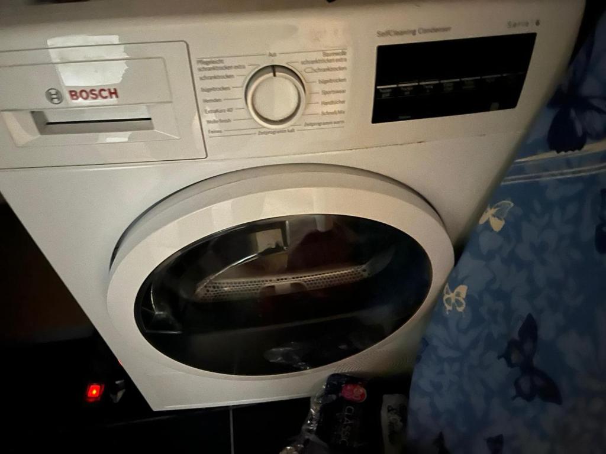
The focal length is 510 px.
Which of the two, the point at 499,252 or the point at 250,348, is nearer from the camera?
the point at 499,252

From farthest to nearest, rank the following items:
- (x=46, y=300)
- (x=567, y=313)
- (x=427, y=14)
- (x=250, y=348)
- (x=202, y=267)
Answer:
(x=46, y=300) → (x=250, y=348) → (x=202, y=267) → (x=567, y=313) → (x=427, y=14)

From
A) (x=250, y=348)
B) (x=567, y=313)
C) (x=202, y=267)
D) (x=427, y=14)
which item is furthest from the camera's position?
(x=250, y=348)

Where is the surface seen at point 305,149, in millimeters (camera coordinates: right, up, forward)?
(2, 91, 603)

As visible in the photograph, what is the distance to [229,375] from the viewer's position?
92cm

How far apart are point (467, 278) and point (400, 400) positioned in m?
0.39

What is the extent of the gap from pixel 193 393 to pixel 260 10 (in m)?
0.77

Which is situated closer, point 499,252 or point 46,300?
point 499,252

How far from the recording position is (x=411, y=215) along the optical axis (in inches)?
25.9

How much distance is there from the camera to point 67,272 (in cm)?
74

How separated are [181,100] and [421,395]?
2.04ft

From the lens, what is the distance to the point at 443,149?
64cm

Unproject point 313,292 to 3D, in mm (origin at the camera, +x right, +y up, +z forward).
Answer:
(19, -112, 867)

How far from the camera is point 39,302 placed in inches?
48.6

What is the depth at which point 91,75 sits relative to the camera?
519 millimetres

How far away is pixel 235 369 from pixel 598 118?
0.68m

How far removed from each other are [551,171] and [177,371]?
702 millimetres

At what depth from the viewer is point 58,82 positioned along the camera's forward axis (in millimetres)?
522

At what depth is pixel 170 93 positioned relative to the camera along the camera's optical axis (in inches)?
21.3

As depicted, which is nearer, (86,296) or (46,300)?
(86,296)

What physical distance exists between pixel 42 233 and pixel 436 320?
22.8 inches

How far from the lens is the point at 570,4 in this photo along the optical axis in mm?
542

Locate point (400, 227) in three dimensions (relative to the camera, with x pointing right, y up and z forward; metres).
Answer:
(0.13, 0.00, 0.66)
